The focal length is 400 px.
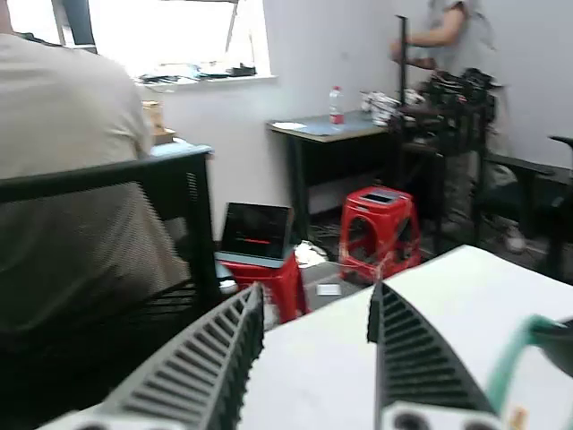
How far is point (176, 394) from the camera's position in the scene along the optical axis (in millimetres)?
86

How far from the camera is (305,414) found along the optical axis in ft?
1.368

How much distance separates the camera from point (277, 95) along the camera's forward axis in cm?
248.4

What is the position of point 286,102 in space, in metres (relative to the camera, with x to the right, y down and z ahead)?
(0.003, -0.709, 2.525)

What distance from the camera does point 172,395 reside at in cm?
8.6

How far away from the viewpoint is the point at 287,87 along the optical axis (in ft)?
8.202

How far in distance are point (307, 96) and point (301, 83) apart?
0.288ft

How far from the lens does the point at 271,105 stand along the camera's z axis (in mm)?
2488

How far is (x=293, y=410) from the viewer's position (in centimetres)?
42.2

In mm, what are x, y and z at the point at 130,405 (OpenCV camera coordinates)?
(-32, 38, 82)

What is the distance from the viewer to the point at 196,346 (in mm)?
100

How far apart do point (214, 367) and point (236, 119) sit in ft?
7.954

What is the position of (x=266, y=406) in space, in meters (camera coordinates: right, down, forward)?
(-0.021, 0.201, 0.431)

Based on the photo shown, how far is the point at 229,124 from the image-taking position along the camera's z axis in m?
2.414

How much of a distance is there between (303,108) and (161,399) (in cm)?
261.1

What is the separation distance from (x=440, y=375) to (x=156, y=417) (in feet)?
0.198
